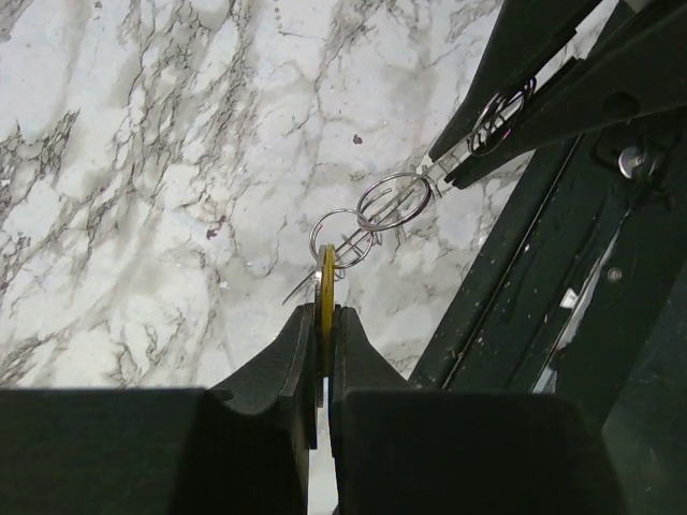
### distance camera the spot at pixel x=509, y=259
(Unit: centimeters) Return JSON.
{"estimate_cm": 36.0}

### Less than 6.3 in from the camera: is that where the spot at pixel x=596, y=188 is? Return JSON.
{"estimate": false}

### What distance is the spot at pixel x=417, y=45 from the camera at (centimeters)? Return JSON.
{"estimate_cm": 37.5}

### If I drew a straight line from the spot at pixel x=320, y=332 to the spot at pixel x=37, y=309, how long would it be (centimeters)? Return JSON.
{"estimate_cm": 36.0}

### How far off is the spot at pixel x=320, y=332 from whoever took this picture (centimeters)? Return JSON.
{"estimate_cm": 12.2}

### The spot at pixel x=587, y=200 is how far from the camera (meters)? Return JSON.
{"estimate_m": 0.360}

